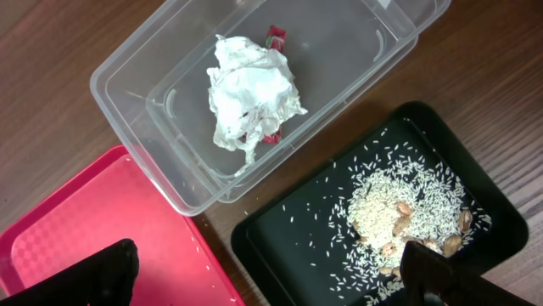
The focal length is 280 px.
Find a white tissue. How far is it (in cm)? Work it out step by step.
Position in the image: (253, 90)
Edges: (213, 111), (292, 80)
Size in pixels = √((292 − 213)² + (111 − 80)²) = 85 px
Physical size ≈ 9.9 cm
Depth = focal length × physical size / size in pixels = 280 × 9.9 / 85 = 32.6 cm
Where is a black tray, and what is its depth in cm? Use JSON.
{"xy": [276, 255], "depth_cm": 34.9}
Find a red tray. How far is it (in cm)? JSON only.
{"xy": [108, 206], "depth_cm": 38.6}
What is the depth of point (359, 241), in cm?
33.3
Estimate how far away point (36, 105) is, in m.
0.415
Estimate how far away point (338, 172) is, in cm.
34.0
